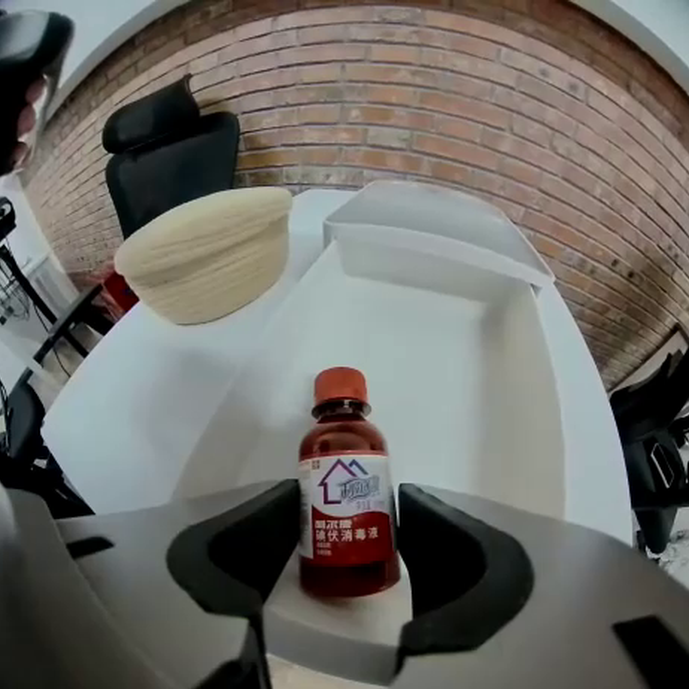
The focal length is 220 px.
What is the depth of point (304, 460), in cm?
9.7
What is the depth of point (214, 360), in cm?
18.7
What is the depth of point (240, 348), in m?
0.195
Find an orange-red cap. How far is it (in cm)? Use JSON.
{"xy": [340, 387], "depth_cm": 10.8}
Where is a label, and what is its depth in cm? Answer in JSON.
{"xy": [343, 488], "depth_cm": 8.6}
